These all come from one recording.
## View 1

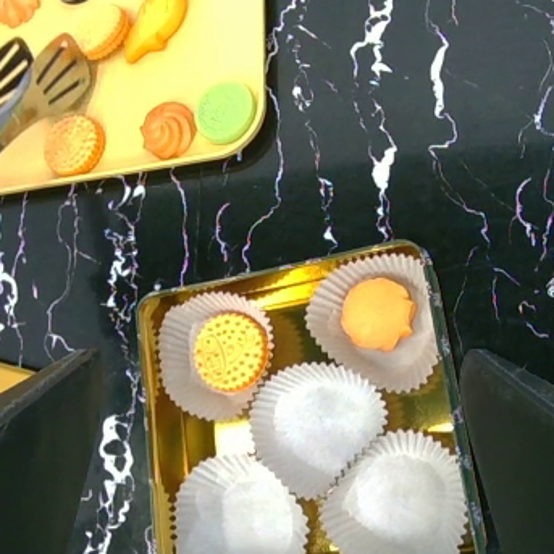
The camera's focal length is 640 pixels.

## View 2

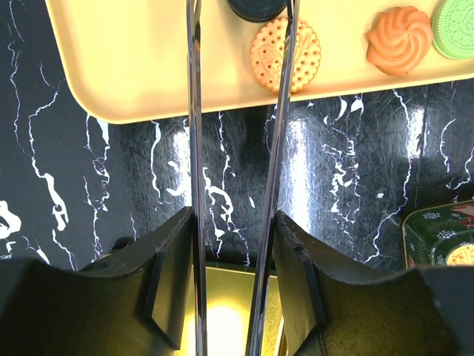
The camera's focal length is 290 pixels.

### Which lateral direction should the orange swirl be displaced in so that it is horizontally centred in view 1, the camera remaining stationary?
right

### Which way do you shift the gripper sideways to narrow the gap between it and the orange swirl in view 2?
right

